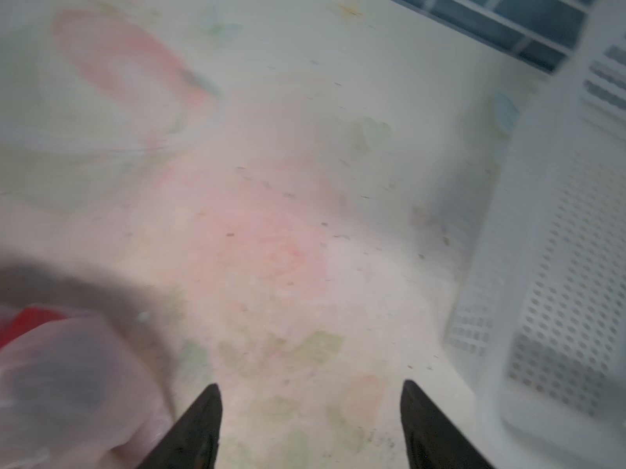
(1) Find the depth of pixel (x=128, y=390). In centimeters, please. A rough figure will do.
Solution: 19
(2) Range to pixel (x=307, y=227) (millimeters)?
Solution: 277
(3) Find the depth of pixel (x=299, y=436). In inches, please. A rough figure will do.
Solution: 10
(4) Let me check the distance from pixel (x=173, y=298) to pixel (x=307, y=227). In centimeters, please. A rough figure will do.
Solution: 15
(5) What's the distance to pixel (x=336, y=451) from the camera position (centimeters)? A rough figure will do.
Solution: 25
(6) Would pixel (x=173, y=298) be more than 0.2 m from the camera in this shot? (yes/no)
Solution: yes
